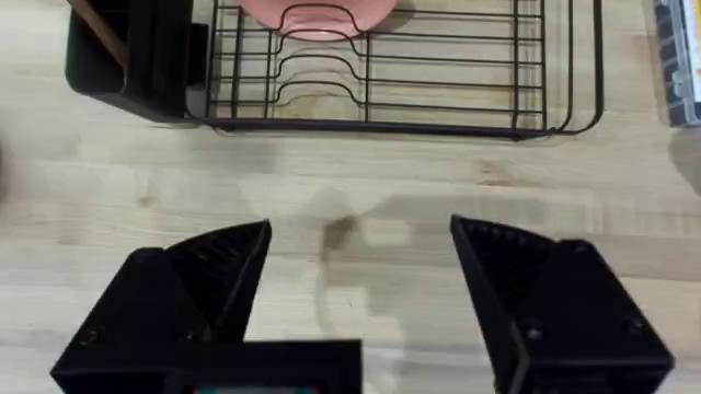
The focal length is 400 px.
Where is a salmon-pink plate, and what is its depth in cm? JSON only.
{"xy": [318, 21], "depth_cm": 43.2}
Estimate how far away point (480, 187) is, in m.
0.444
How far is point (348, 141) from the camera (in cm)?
45.0
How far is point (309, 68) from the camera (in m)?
0.458
